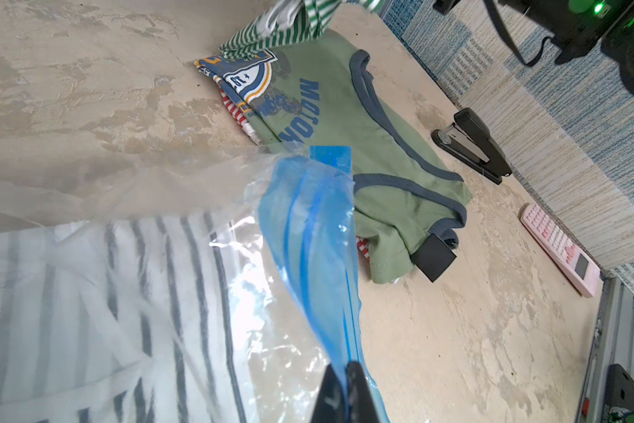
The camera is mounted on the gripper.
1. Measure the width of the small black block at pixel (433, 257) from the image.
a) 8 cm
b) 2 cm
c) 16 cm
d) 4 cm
d
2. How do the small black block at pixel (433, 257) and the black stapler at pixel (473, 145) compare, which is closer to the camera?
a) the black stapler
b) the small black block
b
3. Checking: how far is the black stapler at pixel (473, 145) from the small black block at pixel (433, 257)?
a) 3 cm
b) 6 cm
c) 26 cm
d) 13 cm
c
